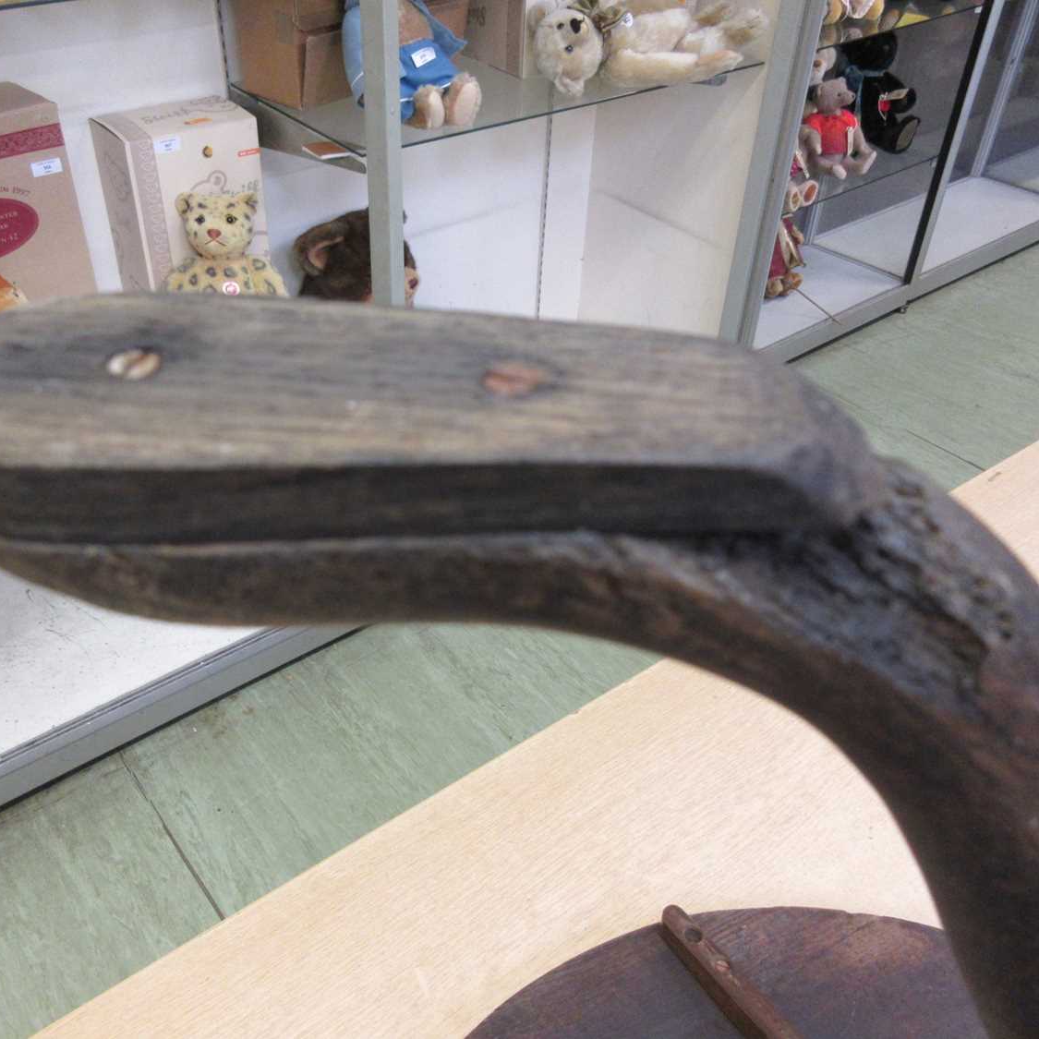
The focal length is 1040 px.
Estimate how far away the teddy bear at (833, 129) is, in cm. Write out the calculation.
Edge pixels: (820, 82), (855, 176)
Actual span ≈ 22.3 cm
Span in the image = √((855 − 820)² + (176 − 82)²) = 100 px
Depth = focal length × actual span / span in the image = 1040 × 22.3 / 100 = 231.9 cm
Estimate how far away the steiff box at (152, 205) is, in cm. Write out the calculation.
Edge pixels: (140, 107), (175, 287)
Actual span ≈ 24.5 cm
Span in the image = √((175 − 140)² + (287 − 107)²) = 183 px
Depth = focal length × actual span / span in the image = 1040 × 24.5 / 183 = 139.2 cm
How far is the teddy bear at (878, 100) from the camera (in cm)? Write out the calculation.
Edge pixels: (862, 37), (902, 153)
Actual span ≈ 29.3 cm
Span in the image = √((902 − 862)² + (153 − 37)²) = 123 px
Depth = focal length × actual span / span in the image = 1040 × 29.3 / 123 = 247.7 cm
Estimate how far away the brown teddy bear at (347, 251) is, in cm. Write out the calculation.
Edge pixels: (294, 257), (414, 257)
Actual span ≈ 19.0 cm
Span in the image = 414 − 294 = 120 px
Depth = focal length × actual span / span in the image = 1040 × 19.0 / 120 = 164.7 cm
